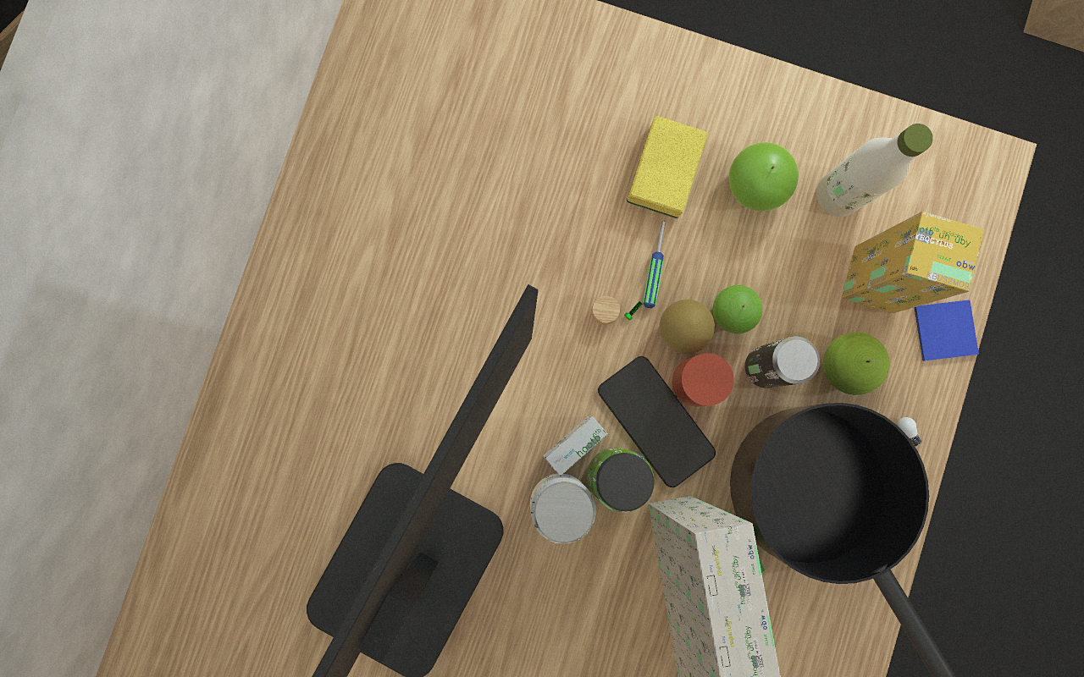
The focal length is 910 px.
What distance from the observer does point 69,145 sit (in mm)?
683

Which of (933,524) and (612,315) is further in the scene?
(933,524)

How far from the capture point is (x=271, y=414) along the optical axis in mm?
1120

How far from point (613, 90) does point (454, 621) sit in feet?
2.266

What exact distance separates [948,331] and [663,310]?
358 mm

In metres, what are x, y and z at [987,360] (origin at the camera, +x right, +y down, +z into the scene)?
(0.980, 0.048, 2.005)

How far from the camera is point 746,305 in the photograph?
1090 millimetres

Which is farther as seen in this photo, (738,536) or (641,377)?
(641,377)

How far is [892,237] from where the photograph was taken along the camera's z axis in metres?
1.030

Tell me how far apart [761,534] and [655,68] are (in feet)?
1.957

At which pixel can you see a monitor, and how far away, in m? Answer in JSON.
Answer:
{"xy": [442, 547], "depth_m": 1.101}

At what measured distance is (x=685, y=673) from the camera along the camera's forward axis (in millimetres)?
1031

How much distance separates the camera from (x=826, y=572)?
1.054m

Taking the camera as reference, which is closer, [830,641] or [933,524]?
[830,641]

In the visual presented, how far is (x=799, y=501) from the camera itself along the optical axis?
1.122 meters

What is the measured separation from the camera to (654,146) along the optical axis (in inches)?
44.28

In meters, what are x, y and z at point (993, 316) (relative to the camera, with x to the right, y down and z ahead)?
(1.000, -0.050, 2.014)

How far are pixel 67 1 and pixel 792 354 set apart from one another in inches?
29.75
